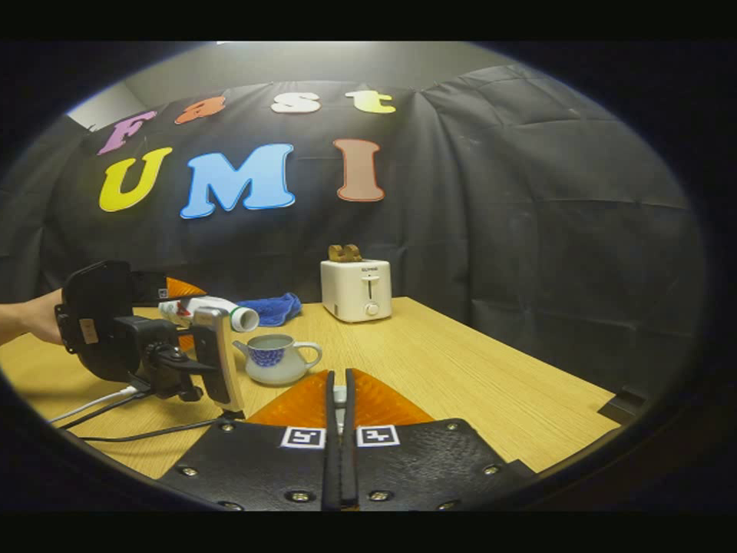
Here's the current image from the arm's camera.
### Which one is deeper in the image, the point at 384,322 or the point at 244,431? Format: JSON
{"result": "point at 384,322"}

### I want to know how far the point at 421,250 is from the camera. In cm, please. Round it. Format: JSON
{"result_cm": 81}

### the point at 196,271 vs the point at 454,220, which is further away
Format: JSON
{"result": "point at 454,220"}

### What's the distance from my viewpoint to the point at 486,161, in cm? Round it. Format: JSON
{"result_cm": 65}

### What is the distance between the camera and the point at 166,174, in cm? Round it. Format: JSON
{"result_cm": 55}

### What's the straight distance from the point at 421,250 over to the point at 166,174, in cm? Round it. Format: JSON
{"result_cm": 88}

